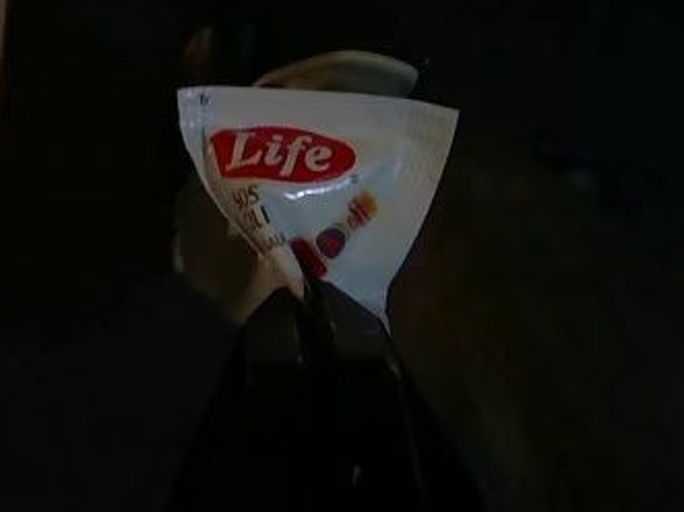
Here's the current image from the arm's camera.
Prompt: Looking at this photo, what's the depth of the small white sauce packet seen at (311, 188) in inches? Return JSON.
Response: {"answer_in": 4.6}

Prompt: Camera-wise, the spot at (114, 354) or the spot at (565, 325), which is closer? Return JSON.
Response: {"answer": "spot at (565, 325)"}

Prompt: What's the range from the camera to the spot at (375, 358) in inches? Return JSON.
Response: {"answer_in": 3.3}

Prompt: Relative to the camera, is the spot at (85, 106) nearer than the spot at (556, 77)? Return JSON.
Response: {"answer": true}

